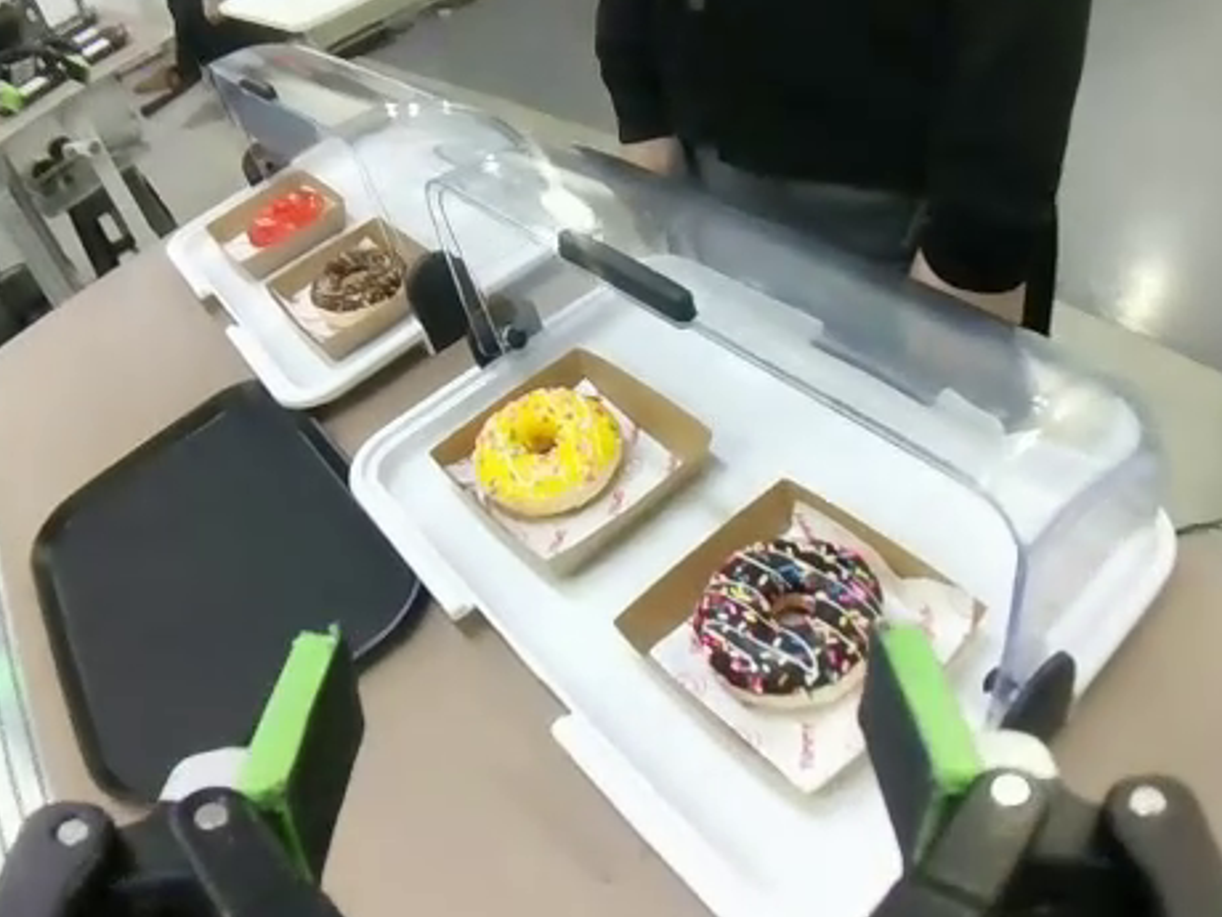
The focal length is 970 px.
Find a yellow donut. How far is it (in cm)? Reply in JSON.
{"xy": [551, 450], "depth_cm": 59.4}
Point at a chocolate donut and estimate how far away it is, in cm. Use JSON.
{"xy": [787, 617], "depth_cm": 43.8}
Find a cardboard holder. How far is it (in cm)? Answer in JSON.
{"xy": [681, 431], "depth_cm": 56.0}
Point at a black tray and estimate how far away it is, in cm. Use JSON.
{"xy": [227, 543], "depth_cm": 69.3}
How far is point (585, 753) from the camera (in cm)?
43.6
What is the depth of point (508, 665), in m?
0.514
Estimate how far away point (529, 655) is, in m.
0.494
